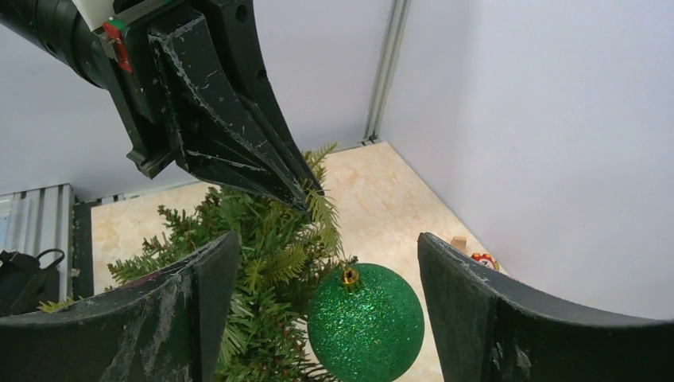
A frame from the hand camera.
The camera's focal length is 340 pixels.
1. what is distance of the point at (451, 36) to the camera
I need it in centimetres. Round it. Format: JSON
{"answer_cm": 68}
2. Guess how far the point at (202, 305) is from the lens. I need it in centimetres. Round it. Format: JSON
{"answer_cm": 11}
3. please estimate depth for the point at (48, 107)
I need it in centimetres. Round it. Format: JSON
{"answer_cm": 59}
